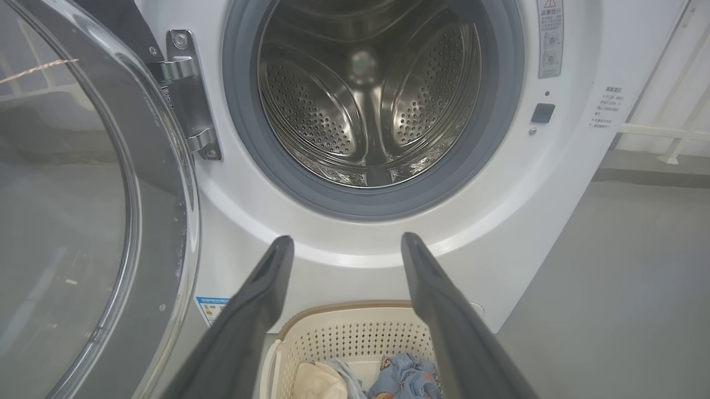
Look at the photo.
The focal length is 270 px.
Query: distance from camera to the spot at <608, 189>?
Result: The depth is 110.0 cm.
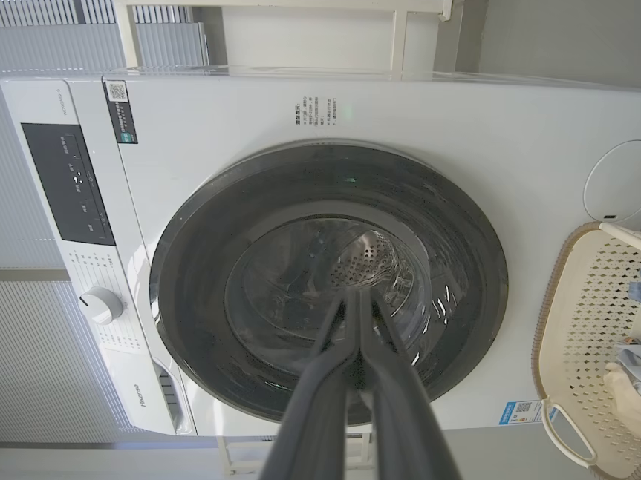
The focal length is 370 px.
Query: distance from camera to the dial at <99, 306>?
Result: The depth is 52.1 cm.
